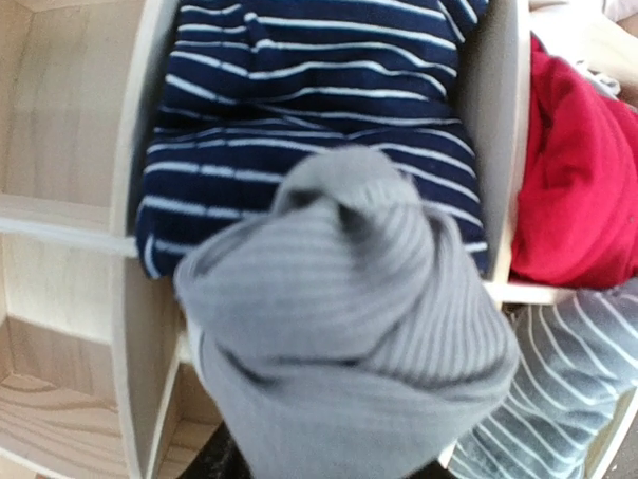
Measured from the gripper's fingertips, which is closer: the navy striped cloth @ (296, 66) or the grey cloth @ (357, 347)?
grey cloth
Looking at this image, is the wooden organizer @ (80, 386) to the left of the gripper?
yes
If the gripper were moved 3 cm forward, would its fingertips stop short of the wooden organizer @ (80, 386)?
no
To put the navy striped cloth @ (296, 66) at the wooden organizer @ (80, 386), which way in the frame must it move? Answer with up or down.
down
